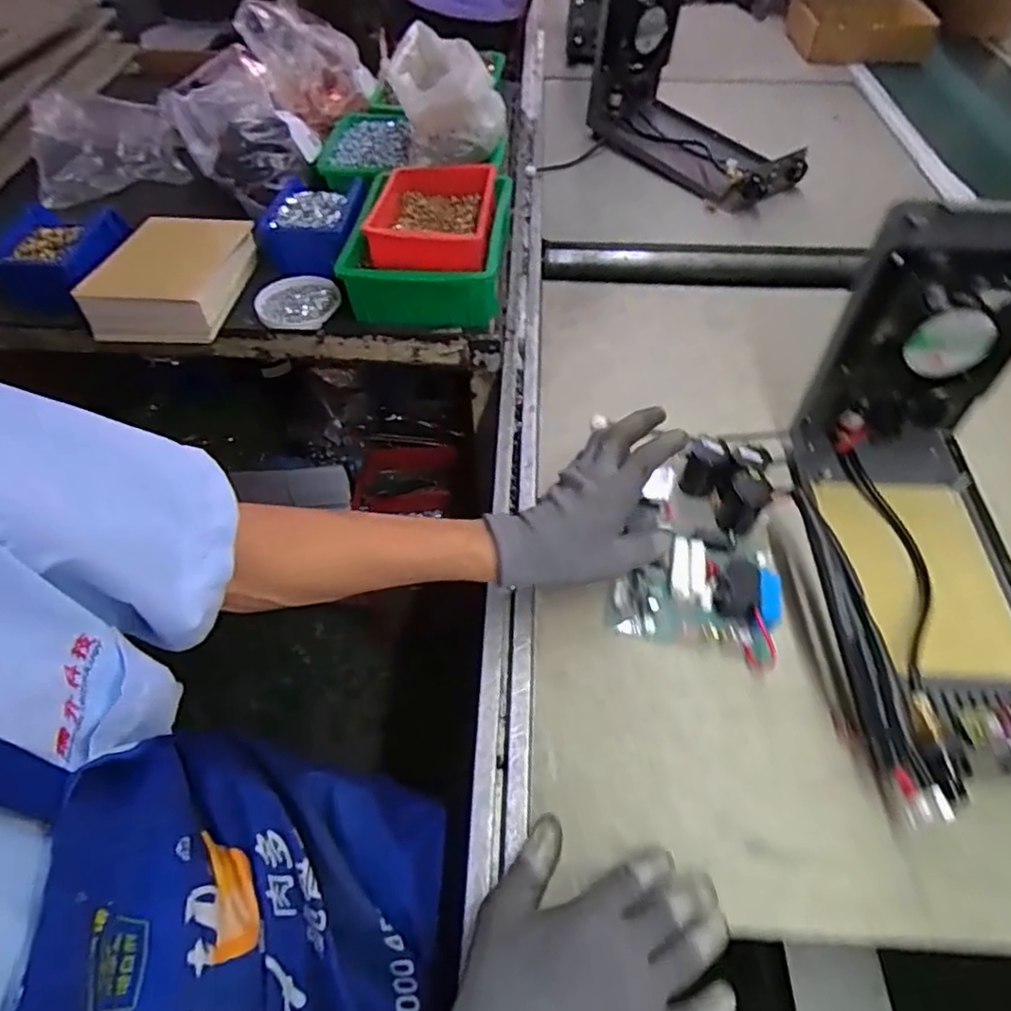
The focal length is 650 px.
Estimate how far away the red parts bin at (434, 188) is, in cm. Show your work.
Edges: (362, 222), (492, 222)
Actual span ≈ 15.5 cm
Span in the image = 492 − 362 = 130 px
Distance = focal length × actual span ÷ span in the image = 650 × 15.5 ÷ 130 = 77.5 cm
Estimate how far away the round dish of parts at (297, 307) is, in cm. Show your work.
Edges: (253, 302), (341, 302)
Actual span ≈ 10.6 cm
Span in the image = 341 − 253 = 88 px
Distance = focal length × actual span ÷ span in the image = 650 × 10.6 ÷ 88 = 78.3 cm
